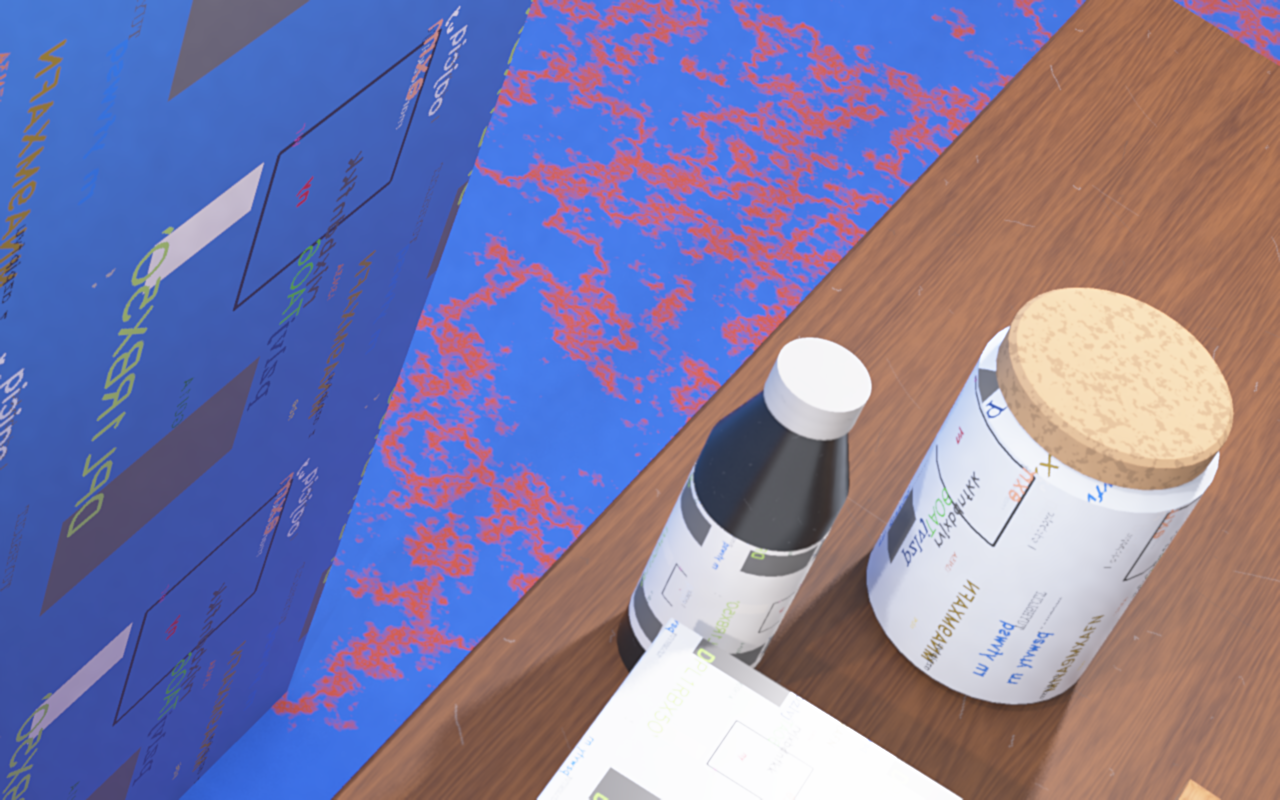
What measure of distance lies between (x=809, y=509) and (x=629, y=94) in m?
1.650

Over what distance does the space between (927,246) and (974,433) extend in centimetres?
22.8

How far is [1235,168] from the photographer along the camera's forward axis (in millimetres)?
1255

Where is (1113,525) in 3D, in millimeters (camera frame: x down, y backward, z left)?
(40, -926, -152)

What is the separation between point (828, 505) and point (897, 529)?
3.99 inches

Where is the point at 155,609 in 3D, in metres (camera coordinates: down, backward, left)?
(0.115, -1.593, 0.267)

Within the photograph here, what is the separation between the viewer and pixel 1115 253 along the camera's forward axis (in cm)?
119.0

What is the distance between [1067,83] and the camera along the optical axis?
1.260m

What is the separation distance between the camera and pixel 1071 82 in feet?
4.140

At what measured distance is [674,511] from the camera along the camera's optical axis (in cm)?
92.6

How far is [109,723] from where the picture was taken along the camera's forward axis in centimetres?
164.5

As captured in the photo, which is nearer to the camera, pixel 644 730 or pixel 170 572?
pixel 644 730

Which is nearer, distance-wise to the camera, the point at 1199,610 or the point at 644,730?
the point at 644,730

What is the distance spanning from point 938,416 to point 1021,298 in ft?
0.285

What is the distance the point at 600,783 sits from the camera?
2.779ft

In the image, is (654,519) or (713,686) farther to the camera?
(654,519)

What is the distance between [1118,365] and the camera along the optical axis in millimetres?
937
